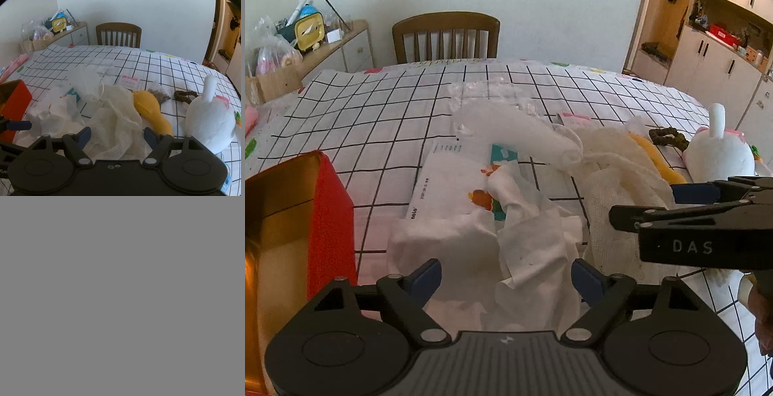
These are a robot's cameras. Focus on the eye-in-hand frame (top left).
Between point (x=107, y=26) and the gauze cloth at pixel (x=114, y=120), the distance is 101 cm.
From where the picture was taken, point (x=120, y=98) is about 18 cm away.
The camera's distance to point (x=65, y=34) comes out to 68 cm.
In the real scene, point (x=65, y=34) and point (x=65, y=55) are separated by 47 cm, point to point.
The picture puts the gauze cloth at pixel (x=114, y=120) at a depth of 17 cm.
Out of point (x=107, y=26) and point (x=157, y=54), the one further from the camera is point (x=107, y=26).
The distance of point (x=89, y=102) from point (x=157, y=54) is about 33 cm.
